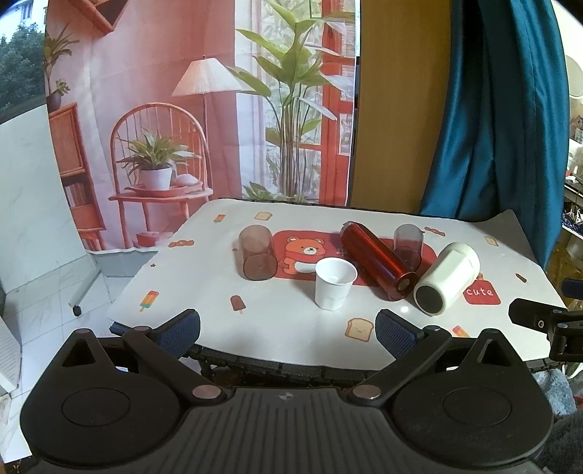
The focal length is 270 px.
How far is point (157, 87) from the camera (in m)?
0.730
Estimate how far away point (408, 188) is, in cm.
76.9
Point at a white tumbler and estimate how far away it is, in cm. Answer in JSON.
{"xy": [454, 270], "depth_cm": 39.7}
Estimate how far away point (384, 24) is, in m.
0.565
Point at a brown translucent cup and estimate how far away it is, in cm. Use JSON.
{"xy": [255, 239], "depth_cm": 50.3}
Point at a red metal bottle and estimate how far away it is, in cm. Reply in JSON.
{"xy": [365, 247], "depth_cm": 50.7}
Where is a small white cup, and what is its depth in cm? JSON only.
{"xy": [343, 270], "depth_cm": 43.8}
